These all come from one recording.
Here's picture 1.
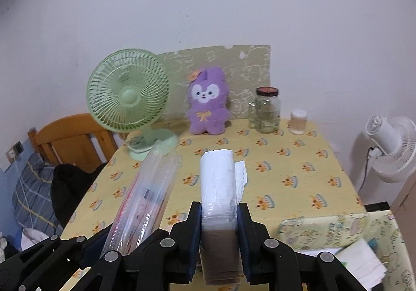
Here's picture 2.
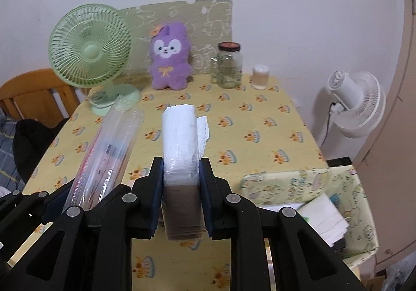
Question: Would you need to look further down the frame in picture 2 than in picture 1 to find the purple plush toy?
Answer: no

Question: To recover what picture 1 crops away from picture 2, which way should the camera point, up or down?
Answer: down

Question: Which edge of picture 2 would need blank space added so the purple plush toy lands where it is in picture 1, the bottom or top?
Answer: top

